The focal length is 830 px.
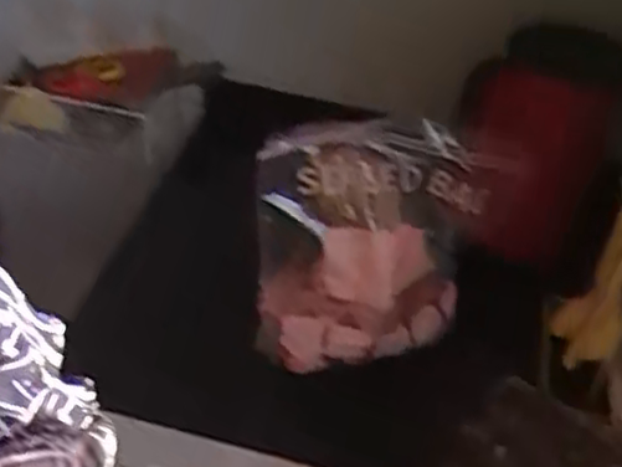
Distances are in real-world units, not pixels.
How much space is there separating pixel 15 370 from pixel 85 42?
2.696 feet

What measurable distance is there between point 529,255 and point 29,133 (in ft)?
2.195

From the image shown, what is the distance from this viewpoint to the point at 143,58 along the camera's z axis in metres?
1.145

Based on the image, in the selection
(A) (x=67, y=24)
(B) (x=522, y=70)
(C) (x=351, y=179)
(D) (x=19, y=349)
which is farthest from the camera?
(A) (x=67, y=24)

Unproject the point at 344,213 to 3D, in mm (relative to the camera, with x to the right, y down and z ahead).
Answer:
(31, -19, 763)

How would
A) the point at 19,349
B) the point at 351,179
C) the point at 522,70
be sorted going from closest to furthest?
the point at 19,349, the point at 351,179, the point at 522,70

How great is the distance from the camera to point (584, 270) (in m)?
0.978

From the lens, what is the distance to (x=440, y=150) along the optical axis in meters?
0.770

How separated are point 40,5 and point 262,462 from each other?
0.718 m

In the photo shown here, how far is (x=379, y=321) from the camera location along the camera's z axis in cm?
79.3

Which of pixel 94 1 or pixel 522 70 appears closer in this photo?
pixel 522 70

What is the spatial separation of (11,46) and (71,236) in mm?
277

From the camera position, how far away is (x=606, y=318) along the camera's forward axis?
85.6 centimetres

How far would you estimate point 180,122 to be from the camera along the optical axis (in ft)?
3.628

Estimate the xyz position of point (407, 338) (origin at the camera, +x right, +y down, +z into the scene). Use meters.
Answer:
(0.093, 0.100, 0.798)

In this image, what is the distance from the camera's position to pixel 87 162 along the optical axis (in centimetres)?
110.9

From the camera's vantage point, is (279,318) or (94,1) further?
(94,1)

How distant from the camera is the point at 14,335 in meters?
0.393

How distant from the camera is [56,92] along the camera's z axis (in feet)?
3.585

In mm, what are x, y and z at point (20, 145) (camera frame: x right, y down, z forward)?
(-394, -119, 1115)

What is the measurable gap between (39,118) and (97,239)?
180 mm

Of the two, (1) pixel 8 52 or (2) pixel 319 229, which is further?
(1) pixel 8 52

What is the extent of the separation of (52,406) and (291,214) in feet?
1.292
